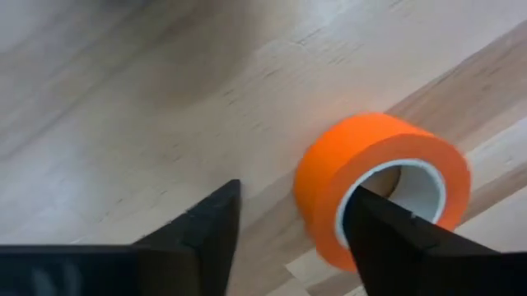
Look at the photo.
[INFO] the orange tape roll left or right of hand: Right.
[INFO] the orange tape roll z-depth: 8.5 centimetres.
